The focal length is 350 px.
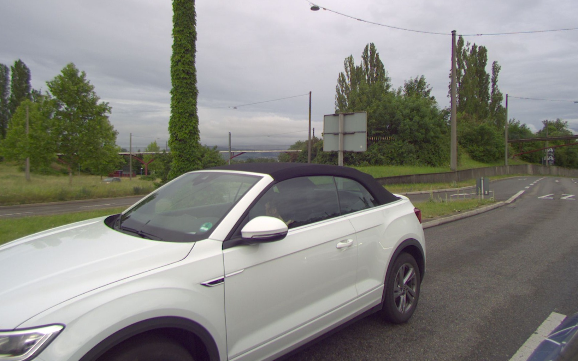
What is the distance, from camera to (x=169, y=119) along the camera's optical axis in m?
14.1

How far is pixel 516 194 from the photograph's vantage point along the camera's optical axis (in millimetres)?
20165

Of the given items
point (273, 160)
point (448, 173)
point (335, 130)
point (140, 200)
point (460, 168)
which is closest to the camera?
point (140, 200)

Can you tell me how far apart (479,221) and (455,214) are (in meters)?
0.66

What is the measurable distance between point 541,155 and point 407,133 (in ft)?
199

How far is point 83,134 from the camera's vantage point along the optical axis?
27.4m

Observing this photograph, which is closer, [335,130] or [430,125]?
[335,130]

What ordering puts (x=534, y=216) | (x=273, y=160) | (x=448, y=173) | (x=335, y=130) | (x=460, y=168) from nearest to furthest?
(x=273, y=160)
(x=534, y=216)
(x=335, y=130)
(x=448, y=173)
(x=460, y=168)

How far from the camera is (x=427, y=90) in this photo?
37.1 m

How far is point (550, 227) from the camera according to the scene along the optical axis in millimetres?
9207

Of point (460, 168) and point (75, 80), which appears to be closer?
point (75, 80)

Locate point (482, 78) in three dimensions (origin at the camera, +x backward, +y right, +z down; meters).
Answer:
(-77.81, 42.35, -21.51)

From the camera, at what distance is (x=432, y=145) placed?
3330 cm

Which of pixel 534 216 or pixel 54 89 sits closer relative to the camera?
pixel 534 216

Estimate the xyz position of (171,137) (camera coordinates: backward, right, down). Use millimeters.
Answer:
(-14242, -4844, -1714)

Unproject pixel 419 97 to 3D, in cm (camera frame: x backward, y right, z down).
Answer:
(-3622, 1337, -823)

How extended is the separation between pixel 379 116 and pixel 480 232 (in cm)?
2639

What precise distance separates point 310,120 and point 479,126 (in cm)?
2248

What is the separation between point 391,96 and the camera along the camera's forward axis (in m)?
33.5

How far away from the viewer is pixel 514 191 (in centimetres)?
2213

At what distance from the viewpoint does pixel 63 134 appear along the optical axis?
27720 millimetres

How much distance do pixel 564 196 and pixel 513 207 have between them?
25.8 feet

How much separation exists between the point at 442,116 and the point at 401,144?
244 inches
